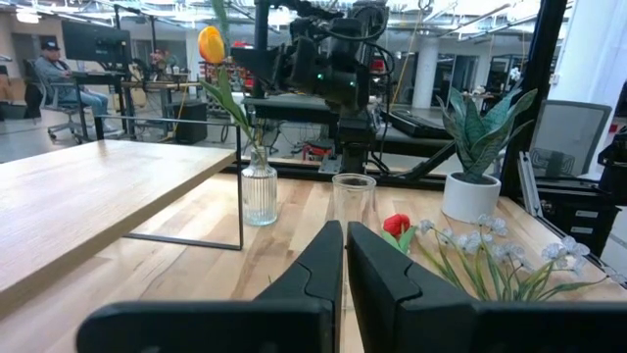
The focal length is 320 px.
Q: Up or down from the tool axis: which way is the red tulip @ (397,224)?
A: It's down in the gripper's frame.
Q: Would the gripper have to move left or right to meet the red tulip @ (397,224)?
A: Pretty sure it's right.
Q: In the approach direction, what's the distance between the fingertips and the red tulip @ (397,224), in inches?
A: About 14 in along the axis.
